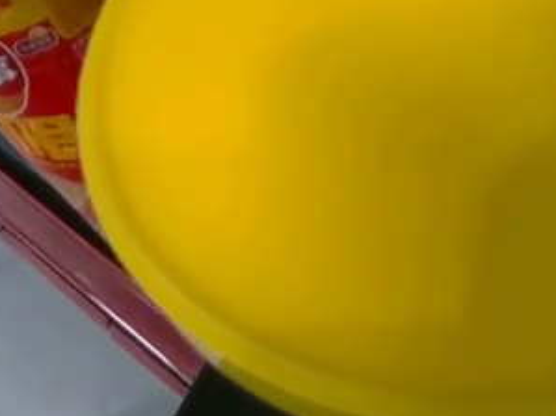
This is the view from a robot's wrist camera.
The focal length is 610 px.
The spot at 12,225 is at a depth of 38.4 cm.
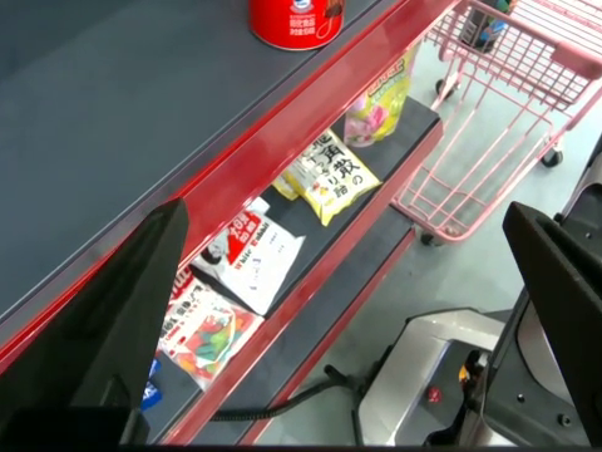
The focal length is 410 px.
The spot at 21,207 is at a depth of 22.2 cm.
